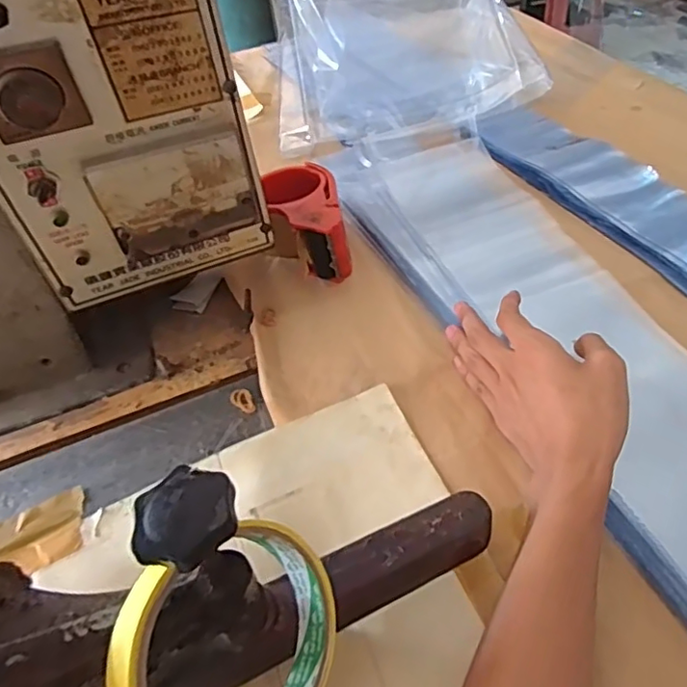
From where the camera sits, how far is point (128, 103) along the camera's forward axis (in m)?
0.35

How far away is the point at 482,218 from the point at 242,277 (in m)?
0.23

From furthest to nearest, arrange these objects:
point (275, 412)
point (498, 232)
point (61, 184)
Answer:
point (498, 232), point (275, 412), point (61, 184)

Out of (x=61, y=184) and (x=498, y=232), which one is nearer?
(x=61, y=184)

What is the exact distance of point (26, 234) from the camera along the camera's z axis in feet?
1.30

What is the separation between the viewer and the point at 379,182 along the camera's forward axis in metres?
0.60

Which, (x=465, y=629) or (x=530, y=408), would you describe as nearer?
(x=465, y=629)

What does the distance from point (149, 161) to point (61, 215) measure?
68 mm

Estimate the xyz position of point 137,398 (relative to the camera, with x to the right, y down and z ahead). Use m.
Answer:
(-0.156, 0.039, 0.480)

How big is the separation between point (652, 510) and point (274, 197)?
410mm

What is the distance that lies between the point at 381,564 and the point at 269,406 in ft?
0.57

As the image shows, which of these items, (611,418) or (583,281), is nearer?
(611,418)

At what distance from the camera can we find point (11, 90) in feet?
1.02

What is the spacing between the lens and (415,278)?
1.663 feet

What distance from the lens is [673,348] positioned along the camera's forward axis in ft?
1.32

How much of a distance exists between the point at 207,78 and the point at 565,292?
0.31 metres

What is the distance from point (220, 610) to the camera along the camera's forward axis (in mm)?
258

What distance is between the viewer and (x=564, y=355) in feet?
1.16

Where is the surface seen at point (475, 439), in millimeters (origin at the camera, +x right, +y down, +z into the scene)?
(93, 66, 403)

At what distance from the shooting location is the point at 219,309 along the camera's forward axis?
537mm

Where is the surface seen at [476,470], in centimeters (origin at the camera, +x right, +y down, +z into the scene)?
(9.0, 8.3, 38.7)

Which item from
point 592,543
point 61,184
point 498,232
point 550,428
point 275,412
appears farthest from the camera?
point 498,232

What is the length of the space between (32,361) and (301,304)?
208 mm
